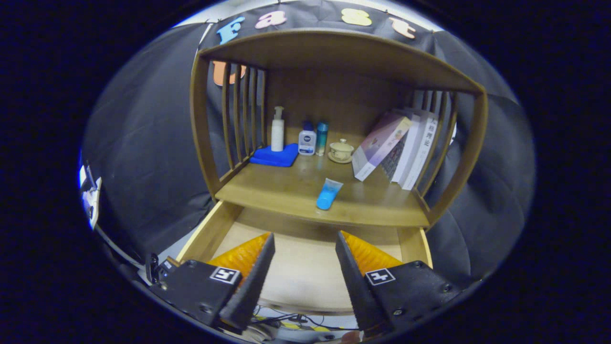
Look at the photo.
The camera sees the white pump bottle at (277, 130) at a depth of 508 mm.
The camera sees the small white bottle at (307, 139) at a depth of 524 mm.
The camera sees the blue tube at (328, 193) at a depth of 326 mm.
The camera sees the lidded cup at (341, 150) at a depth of 487 mm.
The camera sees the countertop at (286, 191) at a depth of 370 mm.
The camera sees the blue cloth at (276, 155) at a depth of 480 mm.
